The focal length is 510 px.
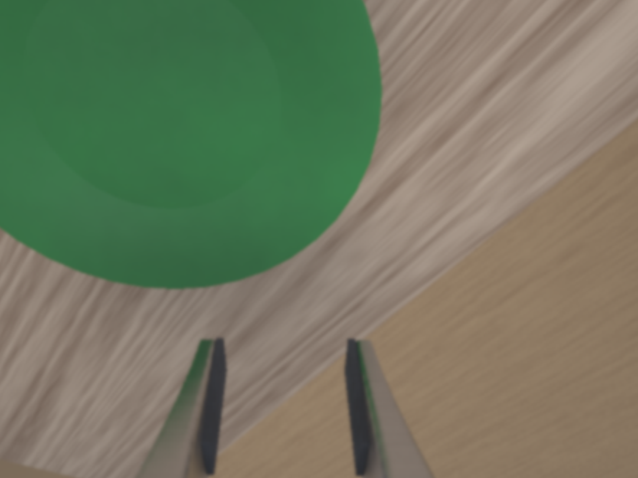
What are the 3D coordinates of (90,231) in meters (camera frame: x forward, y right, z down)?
(0.285, -0.132, -0.004)

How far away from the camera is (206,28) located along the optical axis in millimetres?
233

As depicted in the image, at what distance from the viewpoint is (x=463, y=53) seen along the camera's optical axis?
0.258 metres

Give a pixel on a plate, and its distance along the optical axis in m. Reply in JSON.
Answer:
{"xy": [140, 89], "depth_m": 0.247}

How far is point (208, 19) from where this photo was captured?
0.759 feet

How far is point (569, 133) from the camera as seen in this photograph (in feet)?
0.961

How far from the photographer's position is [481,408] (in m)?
1.860

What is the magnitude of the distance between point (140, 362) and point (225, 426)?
0.116m

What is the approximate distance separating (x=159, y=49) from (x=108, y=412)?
32.2 centimetres

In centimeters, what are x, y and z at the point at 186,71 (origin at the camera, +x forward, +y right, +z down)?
(24.4, -6.3, -7.9)

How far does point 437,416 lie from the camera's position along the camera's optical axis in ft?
6.148

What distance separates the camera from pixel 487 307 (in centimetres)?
150.6

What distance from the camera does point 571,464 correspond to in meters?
2.211
